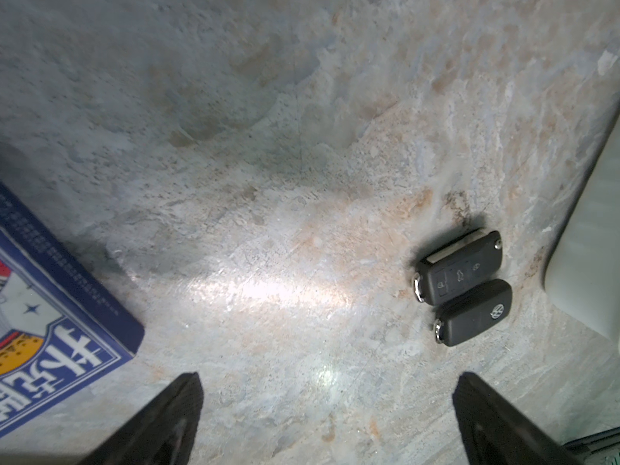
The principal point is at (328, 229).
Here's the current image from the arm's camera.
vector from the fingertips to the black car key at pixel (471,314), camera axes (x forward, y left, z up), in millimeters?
(91, -104, -2)
